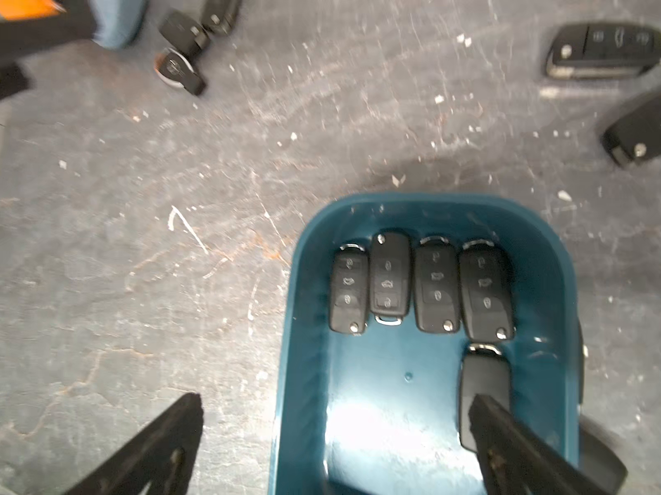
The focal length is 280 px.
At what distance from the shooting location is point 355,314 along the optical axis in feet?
0.730

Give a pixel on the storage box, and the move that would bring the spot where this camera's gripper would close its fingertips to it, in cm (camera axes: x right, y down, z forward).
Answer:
[297,299], offset (-2.7, -1.7, 10.1)

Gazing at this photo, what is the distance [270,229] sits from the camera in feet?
0.904

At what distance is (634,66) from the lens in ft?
0.605

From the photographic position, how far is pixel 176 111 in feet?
1.078

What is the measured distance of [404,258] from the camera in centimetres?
21.5

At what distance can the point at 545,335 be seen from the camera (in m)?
0.157

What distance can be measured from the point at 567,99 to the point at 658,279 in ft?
0.446

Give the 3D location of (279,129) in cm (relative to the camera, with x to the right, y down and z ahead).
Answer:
(-5.1, -11.2, 28.3)

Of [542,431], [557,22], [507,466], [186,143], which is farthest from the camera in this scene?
[186,143]

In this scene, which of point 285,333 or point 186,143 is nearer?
point 285,333

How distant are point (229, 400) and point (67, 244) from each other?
0.289 meters

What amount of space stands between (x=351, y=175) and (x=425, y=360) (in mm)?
160

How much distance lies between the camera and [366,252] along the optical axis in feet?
0.757

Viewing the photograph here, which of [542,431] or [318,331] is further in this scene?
[318,331]

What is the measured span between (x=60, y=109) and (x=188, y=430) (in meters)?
0.503

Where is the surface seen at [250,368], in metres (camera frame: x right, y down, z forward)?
(-0.076, 0.108, 0.267)

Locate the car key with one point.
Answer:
(484, 385)

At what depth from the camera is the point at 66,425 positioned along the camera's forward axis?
329 mm
